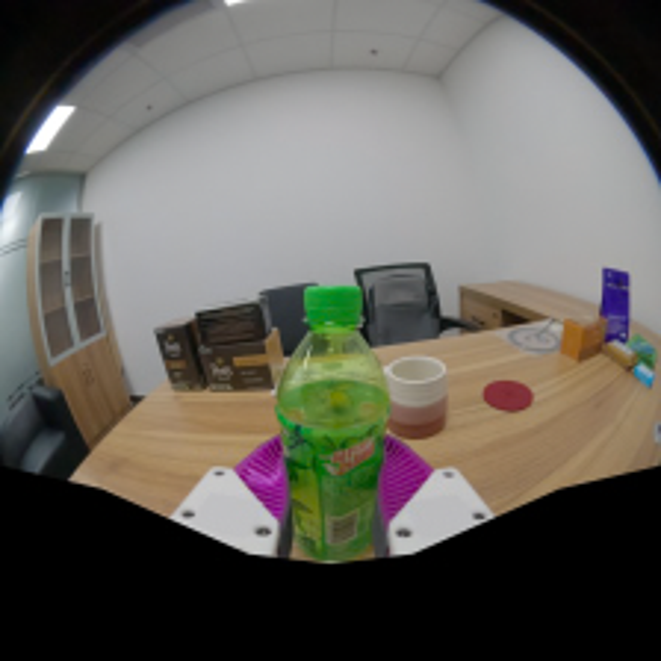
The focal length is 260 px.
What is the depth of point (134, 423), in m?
0.364
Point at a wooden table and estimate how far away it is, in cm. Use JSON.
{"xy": [532, 423], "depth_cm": 24.3}
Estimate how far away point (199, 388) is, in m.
0.487
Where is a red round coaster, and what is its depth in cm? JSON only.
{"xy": [509, 393], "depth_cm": 32.0}
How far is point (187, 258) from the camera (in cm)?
164.1
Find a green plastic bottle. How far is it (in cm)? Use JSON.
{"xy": [331, 429], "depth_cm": 9.3}
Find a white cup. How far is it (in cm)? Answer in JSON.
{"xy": [417, 393], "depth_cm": 27.3}
